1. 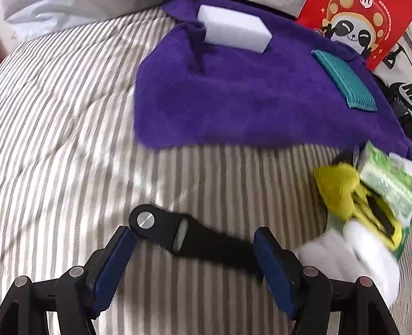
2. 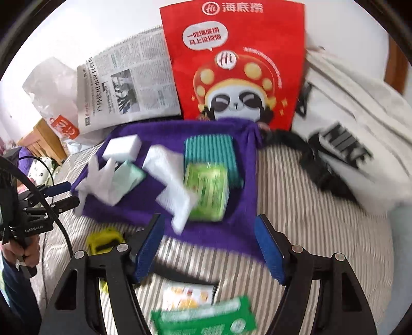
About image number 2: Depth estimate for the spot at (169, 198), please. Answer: The spot at (169, 198) is at a depth of 239 millimetres.
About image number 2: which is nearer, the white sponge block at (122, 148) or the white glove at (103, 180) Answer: Looking at the white sponge block at (122, 148) and the white glove at (103, 180), the camera sits closer to the white glove.
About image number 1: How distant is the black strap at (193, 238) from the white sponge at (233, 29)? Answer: In the real scene, the white sponge at (233, 29) and the black strap at (193, 238) are separated by 214 millimetres, point to point.
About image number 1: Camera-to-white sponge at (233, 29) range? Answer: The estimated depth of the white sponge at (233, 29) from the camera is 193 millimetres.
